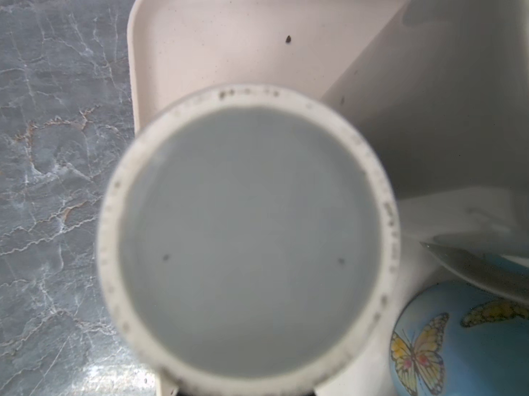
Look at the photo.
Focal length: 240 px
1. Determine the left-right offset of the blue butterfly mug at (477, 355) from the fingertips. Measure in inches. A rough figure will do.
Should be 4 in right.
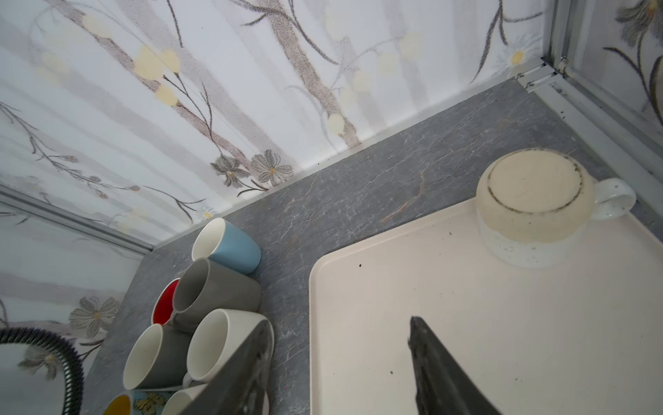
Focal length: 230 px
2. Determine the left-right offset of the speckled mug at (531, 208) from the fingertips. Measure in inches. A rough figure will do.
Should be 6 in right.
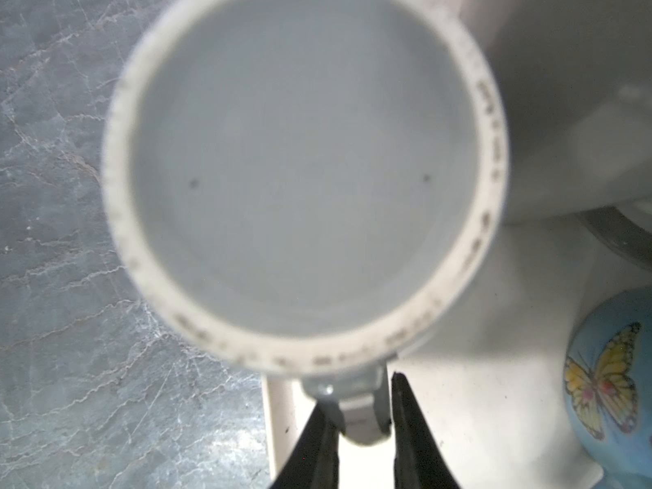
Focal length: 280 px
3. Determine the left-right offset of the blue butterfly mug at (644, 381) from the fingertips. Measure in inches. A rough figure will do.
Should be 4 in right.
